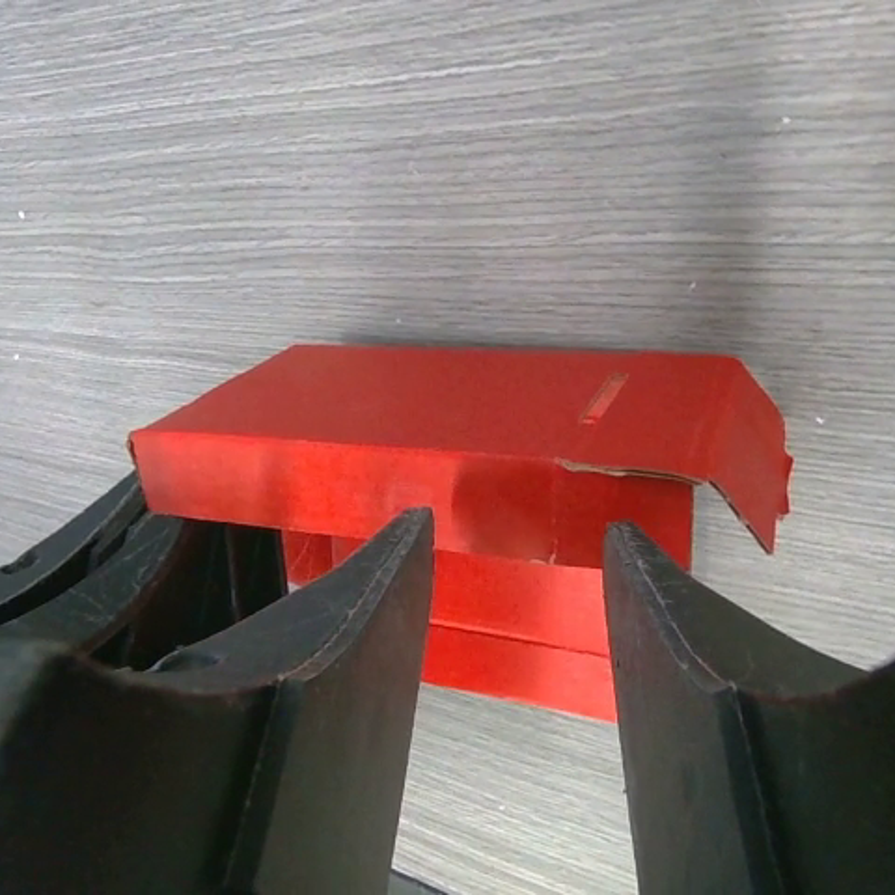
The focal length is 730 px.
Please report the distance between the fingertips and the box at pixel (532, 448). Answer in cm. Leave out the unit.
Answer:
2.2
